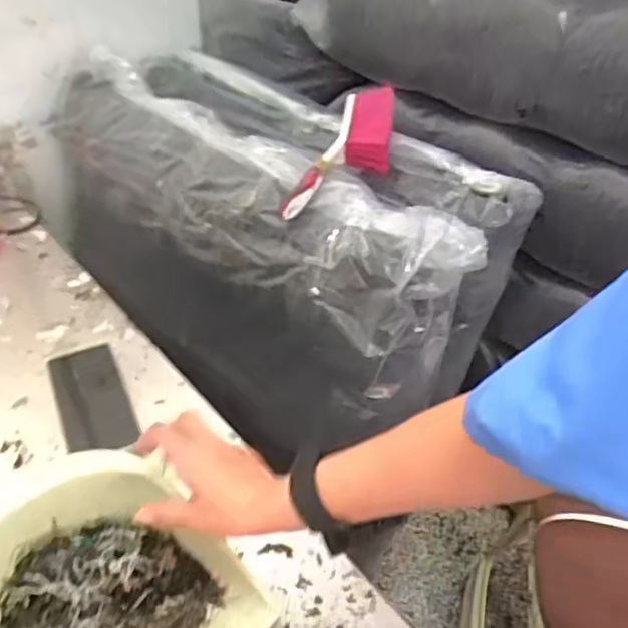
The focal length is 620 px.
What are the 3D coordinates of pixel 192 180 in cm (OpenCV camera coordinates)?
(-17.7, -19.4, 89.9)

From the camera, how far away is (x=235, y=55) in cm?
123.5

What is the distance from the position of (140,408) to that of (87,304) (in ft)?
0.690

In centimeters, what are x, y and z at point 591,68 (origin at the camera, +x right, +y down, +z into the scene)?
(37.0, -32.7, 82.7)

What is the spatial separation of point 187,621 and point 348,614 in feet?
0.461

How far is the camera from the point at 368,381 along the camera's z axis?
0.795m

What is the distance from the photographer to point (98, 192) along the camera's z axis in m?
1.009

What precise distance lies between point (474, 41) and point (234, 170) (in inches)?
18.31

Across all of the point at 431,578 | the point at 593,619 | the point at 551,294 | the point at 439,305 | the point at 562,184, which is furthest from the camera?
the point at 431,578

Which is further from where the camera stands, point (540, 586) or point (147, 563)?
point (540, 586)

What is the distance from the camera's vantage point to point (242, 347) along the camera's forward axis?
92.6 centimetres

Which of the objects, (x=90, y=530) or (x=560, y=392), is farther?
(x=90, y=530)

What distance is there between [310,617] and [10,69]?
1.049 m

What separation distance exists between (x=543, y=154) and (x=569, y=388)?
750mm

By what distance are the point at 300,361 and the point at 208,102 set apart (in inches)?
21.98

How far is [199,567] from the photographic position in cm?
56.5

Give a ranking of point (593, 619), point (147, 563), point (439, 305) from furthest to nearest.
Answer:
1. point (439, 305)
2. point (593, 619)
3. point (147, 563)

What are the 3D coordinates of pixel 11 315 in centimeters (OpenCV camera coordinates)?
(-40.6, 0.2, 83.1)

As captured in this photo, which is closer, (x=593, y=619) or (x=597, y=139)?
(x=593, y=619)

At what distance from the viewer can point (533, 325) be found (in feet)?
3.791

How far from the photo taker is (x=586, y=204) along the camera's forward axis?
936mm

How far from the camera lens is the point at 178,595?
541mm

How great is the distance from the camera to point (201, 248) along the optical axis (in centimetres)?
87.6
